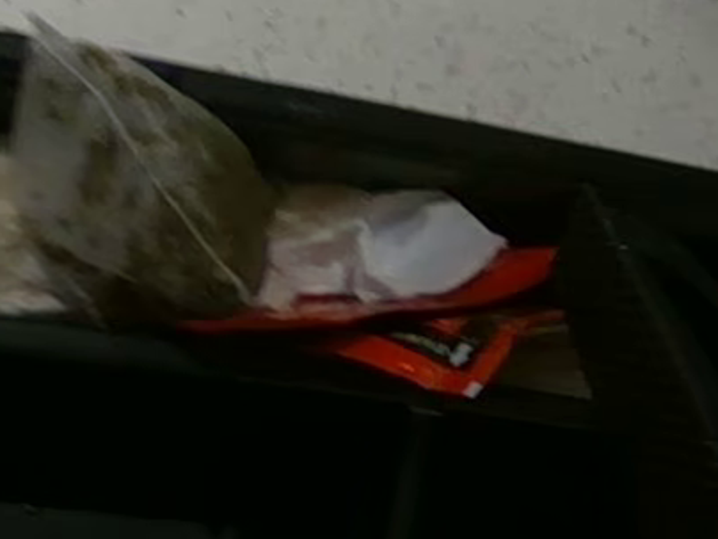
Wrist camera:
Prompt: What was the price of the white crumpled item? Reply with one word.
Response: Unknown

Prompt: How far off is pixel (459, 246) from whoever took this picture, in cm? Roughly is fine. Spell it out.
Response: Seventeen centimetres

Prompt: Is it more than 8 centimetres from the camera to the translucent tea bag at (119, 187)? (yes/no)
Response: Yes

Prompt: Give me the range from the camera to pixel (269, 184). (Unit: cm) Roughly is fine. Spell it out.
Response: Sixteen centimetres

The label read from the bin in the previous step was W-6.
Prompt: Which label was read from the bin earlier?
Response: W-6

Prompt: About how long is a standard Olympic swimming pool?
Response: 50 metres

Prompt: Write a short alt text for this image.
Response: Assorted packets and a see-through bag in a dark compartment.

Prompt: Based on this photo, what's the distance between pixel (708, 413) and the translucent tea bag at (119, 187), in cm? Roughly is fine. Spell it out.
Response: Seven centimetres

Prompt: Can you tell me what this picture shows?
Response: It shows a dark, narrow tray or drawer holding a see-through bag with brownish contents, a crumpled white item and some red packets, beside a pale speckled surface.

